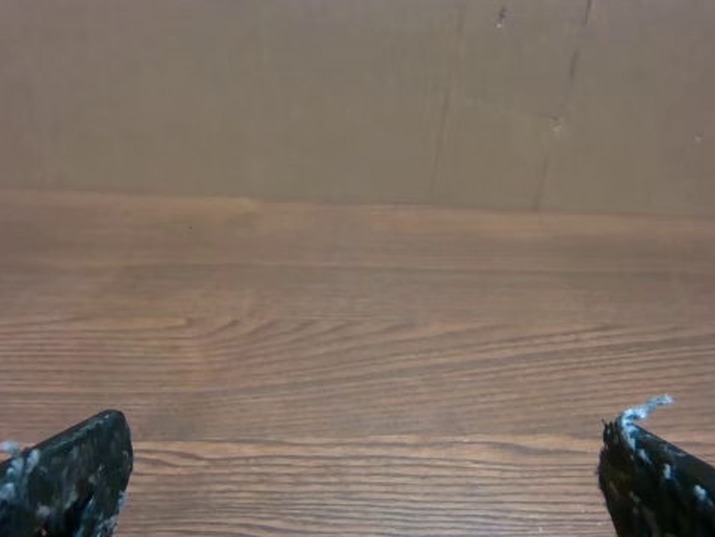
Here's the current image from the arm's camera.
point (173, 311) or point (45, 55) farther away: Point (45, 55).
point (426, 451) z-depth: 11.6 inches.
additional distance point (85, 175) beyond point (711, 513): 20.5 inches.
